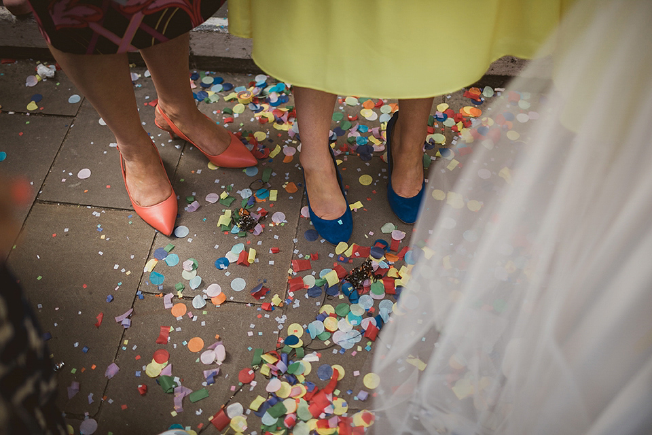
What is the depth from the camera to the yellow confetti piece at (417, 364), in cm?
106.1
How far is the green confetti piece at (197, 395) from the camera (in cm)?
114.9
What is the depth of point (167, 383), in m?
1.164
